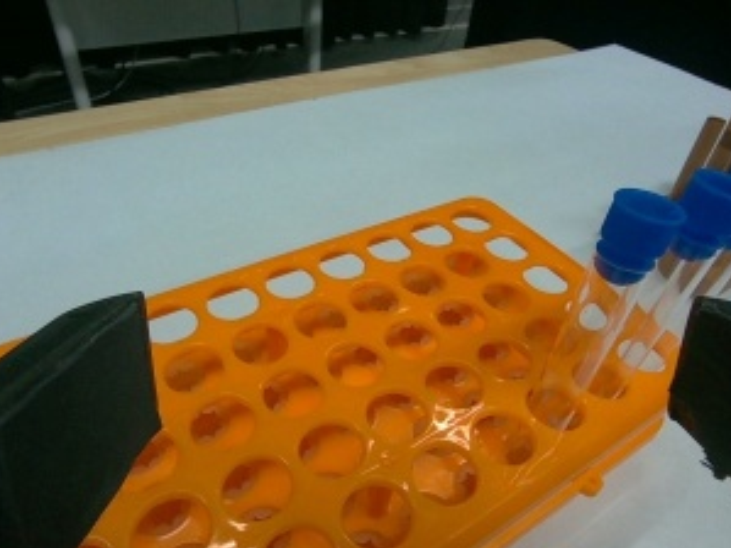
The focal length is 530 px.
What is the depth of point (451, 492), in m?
0.145
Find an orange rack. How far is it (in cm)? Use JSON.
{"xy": [353, 461], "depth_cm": 14.9}
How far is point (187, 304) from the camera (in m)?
0.184
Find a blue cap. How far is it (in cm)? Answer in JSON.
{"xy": [644, 218], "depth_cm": 11.9}
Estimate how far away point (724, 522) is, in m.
0.192
